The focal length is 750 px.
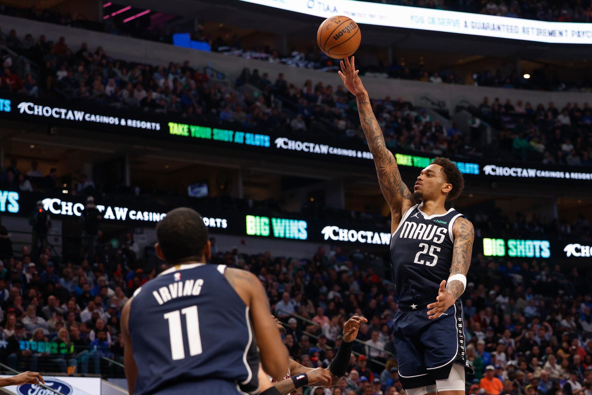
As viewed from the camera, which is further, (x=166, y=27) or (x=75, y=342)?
(x=166, y=27)

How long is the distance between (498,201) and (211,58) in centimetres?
1601

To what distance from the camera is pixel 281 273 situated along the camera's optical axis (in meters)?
20.5

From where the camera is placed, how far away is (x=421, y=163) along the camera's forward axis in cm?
2856

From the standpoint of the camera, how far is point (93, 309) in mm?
14047

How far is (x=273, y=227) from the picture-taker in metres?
25.1

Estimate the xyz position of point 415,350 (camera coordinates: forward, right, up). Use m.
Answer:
(5.00, 0.80, -1.02)

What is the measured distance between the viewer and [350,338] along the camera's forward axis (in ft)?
16.2

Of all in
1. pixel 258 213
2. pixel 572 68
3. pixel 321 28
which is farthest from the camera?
pixel 572 68

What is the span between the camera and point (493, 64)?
38656mm

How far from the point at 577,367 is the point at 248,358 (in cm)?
1627

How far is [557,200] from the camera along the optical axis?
36344 mm

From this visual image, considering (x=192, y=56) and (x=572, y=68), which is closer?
(x=192, y=56)

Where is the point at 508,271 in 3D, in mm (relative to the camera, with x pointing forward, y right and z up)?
(25875, 7334, -2568)

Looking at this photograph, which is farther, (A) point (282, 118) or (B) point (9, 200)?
(A) point (282, 118)

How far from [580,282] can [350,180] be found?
987cm

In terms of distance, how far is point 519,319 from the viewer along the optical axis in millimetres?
21781

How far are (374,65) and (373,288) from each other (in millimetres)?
16478

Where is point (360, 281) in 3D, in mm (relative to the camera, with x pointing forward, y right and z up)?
(22203, 1911, -2484)

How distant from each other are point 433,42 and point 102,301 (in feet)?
80.0

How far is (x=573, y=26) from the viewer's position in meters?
35.7

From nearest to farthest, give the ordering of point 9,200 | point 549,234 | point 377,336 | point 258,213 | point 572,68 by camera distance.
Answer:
point 377,336 < point 9,200 < point 258,213 < point 549,234 < point 572,68

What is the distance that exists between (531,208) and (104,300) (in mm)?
26001
